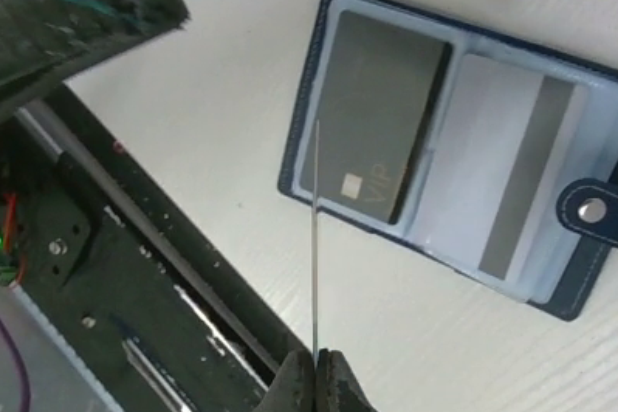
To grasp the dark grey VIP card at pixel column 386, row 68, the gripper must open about 5.2 centimetres.
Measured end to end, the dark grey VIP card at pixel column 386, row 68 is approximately 8.5 centimetres.
